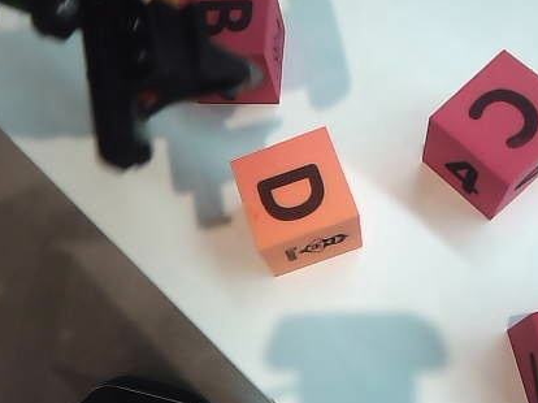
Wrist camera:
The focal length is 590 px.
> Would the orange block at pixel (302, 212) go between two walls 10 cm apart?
Yep.
